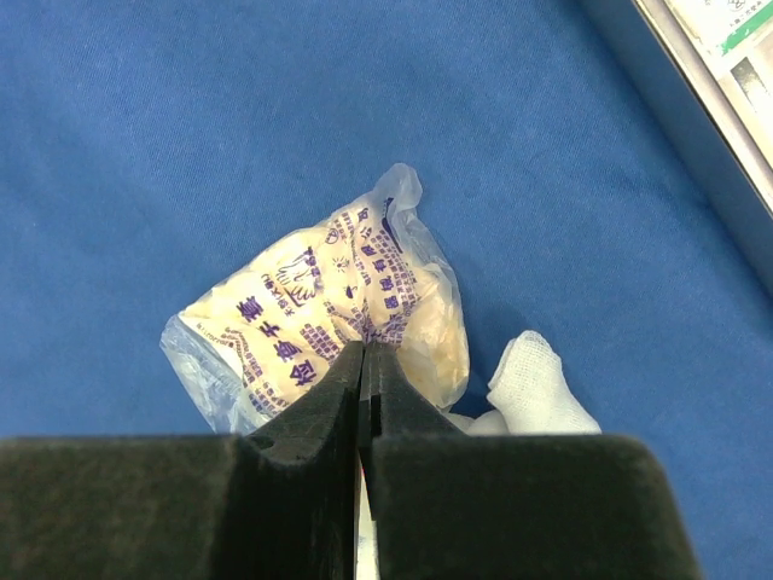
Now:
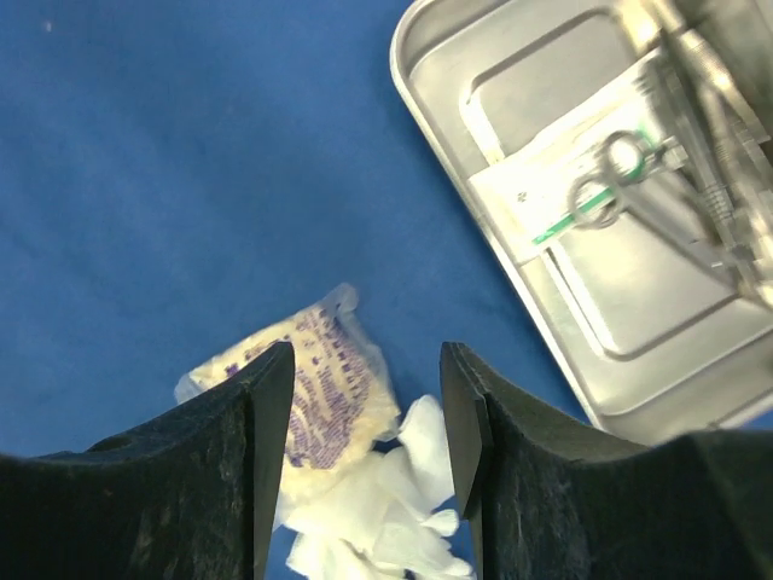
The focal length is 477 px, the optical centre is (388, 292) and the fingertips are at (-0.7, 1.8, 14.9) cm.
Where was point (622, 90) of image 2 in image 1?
out of view
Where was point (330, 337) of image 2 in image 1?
[371, 253]
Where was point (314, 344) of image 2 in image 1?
[349, 266]
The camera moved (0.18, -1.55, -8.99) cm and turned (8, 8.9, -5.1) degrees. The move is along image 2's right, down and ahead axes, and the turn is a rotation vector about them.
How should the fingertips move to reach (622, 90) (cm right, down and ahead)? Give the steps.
Same point in image 1: out of view, so can't triangulate
Depth by eye ≈ 24.5 cm
Right of the camera = (x - centre x) × depth / focal length = (622 - 388) × 24.5 / 477 = 12.0 cm
Down from the camera = (y - centre y) × depth / focal length = (90 - 292) × 24.5 / 477 = -10.4 cm
From the fingertips = (right, down, depth) - fingertips = (12.0, -10.4, 24.5) - (-0.7, 1.8, 14.9) = (12.7, -12.2, 9.6) cm
Between the fingers? no
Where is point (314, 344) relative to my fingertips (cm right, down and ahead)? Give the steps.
Same point in image 1: (349, 266)
Lens distortion: small
With the camera's turn undone = (349, 266) rotated by (-8, -8.9, 5.1) degrees = (272, 326)
Shift in x = 272 - 314 = -42 px
Pixels from centre = 272 - 388 = -116 px
Depth = (focal length × move right - pixels from centre × move ahead) / shift = (477 × 0.18 - (-116) × (-8.99)) / (-42) = (85.86 - 1042.84) / (-42) = -956.98 / (-42) = 22.8 cm
Right of the camera = (x - centre x) × depth / focal length = (314 - 388) × 22.8 / 477 = -3.5 cm
Down from the camera = (y - centre y) × depth / focal length = (344 - 292) × 22.8 / 477 = 2.5 cm
From the fingertips = (right, down, depth) - fingertips = (-3.5, 2.5, 22.8) - (-0.7, 1.8, 14.9) = (-2.8, 0.7, 7.9) cm
Between the fingers? no
